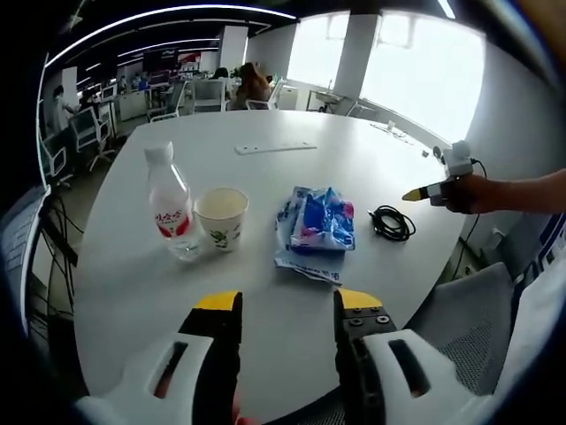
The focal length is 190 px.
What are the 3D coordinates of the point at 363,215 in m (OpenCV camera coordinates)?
(0.167, 0.010, 0.393)

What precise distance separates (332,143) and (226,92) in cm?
216.8

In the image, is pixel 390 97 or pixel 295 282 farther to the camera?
pixel 390 97

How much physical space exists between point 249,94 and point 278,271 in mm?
2569

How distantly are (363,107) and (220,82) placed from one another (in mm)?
1937

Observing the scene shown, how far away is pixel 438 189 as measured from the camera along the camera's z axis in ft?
0.921

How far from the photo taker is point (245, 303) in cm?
21.7

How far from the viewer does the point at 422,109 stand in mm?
1769

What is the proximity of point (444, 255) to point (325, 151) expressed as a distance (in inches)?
19.94

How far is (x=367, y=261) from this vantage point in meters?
0.298

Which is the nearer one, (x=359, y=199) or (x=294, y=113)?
(x=359, y=199)

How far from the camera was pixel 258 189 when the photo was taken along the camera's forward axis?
40.2 cm

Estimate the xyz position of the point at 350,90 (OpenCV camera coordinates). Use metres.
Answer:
(1.024, -1.976, 2.480)

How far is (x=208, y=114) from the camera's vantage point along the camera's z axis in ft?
2.757

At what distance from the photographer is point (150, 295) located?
0.188 metres

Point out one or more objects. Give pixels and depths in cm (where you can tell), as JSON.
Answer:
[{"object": "large white oval counter", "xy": [292, 310], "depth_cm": 22.1}, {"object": "white pillar", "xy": [358, 44]}, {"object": "grey mesh chair", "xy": [469, 323]}]

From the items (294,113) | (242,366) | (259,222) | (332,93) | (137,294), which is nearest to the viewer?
(242,366)

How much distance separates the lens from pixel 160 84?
195.4 centimetres
